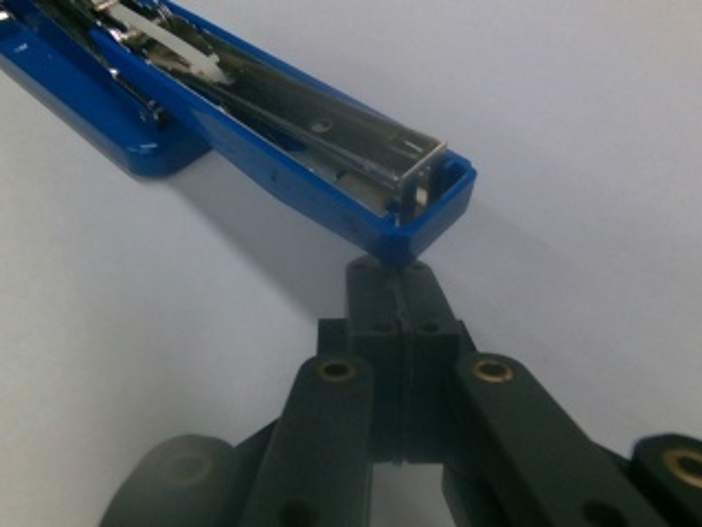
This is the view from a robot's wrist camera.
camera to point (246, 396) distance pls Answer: approx. 109 millimetres
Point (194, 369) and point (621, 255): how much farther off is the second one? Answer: approx. 21 millimetres
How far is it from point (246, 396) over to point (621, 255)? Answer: approx. 107 millimetres
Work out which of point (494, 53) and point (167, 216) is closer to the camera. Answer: point (167, 216)
